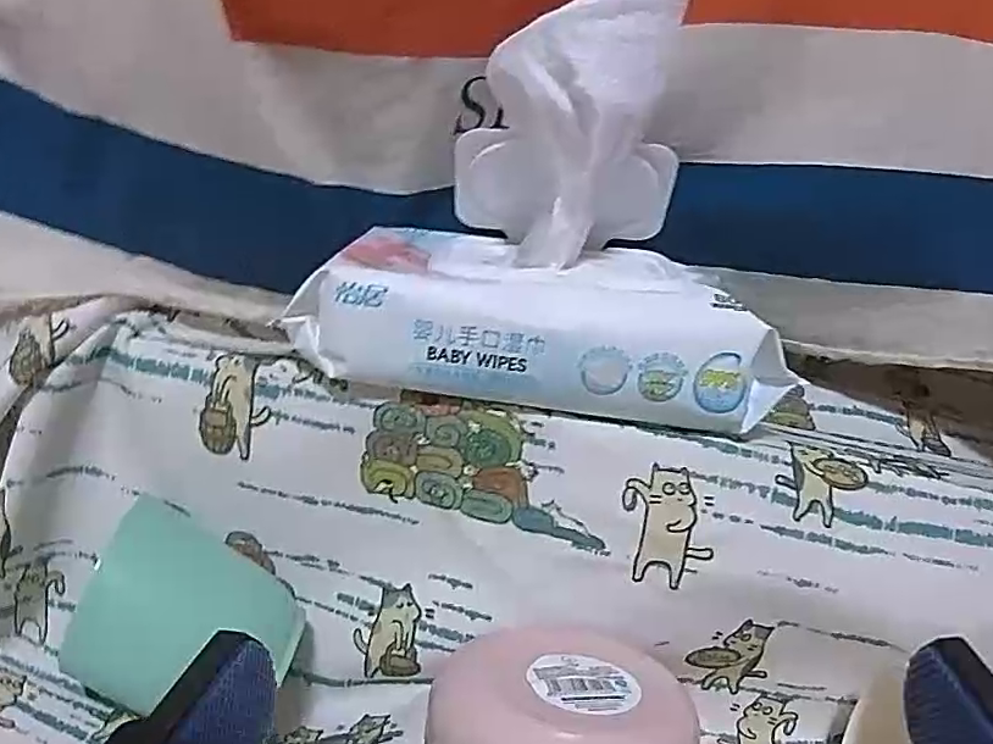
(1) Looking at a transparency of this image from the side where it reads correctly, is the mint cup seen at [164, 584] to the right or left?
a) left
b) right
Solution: a
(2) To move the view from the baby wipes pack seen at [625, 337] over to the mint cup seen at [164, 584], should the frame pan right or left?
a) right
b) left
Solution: b
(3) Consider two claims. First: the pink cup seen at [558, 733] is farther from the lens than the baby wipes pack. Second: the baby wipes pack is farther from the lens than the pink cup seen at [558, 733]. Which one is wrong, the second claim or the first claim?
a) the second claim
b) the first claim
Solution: b
